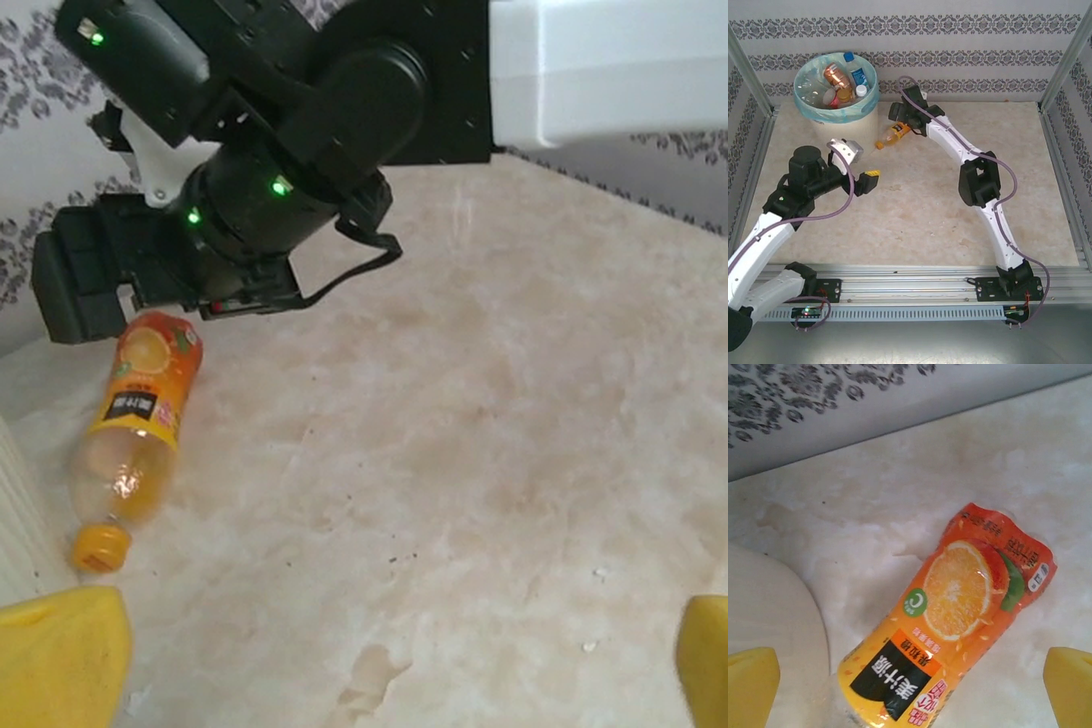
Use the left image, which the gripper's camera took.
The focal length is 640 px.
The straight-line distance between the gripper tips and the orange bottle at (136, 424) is 36.2 centimetres.
